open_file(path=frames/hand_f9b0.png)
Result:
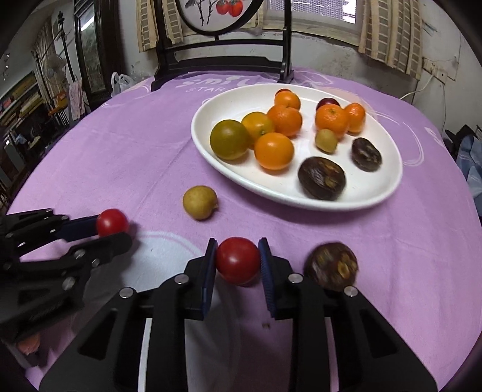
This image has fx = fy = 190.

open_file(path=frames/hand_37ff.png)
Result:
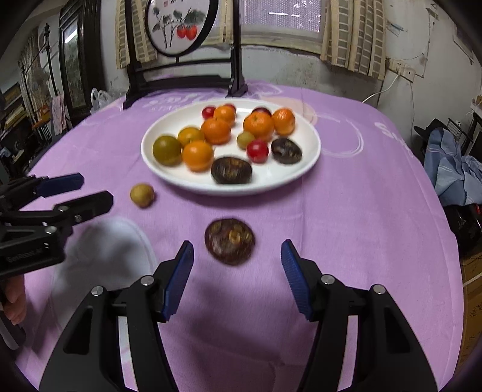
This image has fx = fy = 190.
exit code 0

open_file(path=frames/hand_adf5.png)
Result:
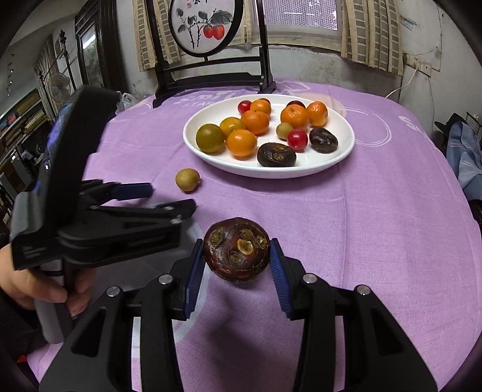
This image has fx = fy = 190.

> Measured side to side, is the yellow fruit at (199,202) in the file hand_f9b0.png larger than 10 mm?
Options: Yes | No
Yes
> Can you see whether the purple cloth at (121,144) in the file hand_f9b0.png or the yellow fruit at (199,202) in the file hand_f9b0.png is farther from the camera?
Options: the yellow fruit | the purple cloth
the purple cloth
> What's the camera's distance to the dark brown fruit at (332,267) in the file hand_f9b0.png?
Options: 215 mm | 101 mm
101 mm
